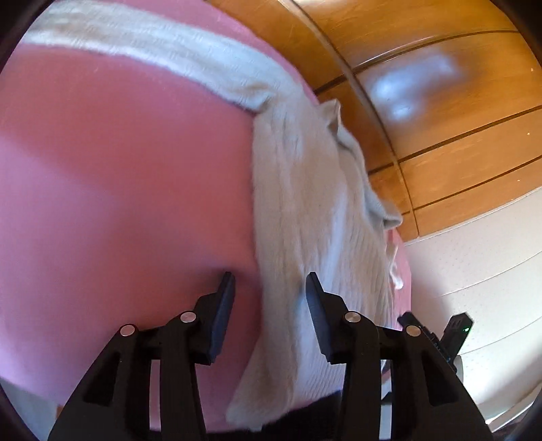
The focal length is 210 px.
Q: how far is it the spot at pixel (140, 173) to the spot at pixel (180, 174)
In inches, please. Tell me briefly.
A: About 1.2 inches.
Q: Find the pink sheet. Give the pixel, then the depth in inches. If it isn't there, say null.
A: (118, 203), 3.9 inches
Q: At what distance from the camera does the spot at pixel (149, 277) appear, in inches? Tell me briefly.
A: Roughly 4.0 inches from the viewpoint.
